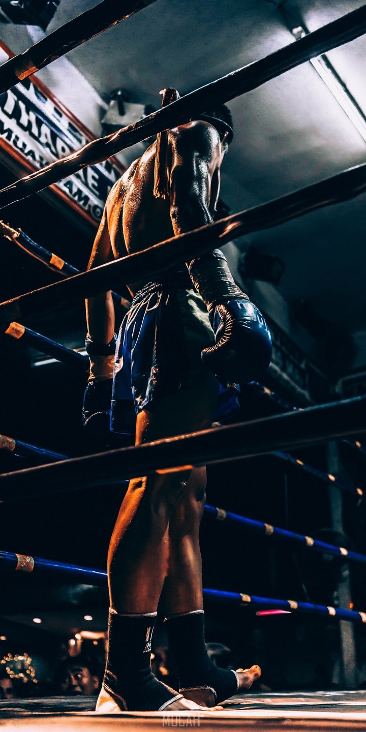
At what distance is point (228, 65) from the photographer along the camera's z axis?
2.98 meters

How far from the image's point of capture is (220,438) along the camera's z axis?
55 cm

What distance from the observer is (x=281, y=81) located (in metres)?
3.09

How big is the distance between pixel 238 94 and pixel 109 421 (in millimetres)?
895

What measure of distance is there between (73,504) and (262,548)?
5.85 feet

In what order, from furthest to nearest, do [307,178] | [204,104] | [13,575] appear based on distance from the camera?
[307,178] > [13,575] > [204,104]

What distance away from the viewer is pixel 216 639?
3652 millimetres

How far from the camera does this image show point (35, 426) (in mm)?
3281

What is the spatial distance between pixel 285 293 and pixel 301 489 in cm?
160

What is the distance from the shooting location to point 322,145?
3506 mm

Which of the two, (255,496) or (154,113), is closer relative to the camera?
(154,113)

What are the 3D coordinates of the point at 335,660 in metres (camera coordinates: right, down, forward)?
(1.07, 2.06, 4.07)

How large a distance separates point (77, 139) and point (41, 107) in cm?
24

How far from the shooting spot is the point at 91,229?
2875 millimetres

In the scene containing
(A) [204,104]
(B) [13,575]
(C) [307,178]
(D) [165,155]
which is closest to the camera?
(A) [204,104]

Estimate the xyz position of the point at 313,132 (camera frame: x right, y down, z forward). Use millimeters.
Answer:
(764, -1366, 3412)

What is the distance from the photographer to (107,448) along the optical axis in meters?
2.33

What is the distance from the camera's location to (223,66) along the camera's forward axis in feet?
9.78

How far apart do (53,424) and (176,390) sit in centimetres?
229

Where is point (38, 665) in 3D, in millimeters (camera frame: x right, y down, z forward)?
(-606, 1259, 2449)

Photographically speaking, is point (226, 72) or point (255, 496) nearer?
point (226, 72)

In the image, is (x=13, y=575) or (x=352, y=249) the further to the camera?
(x=352, y=249)

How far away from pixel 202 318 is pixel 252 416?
3027mm
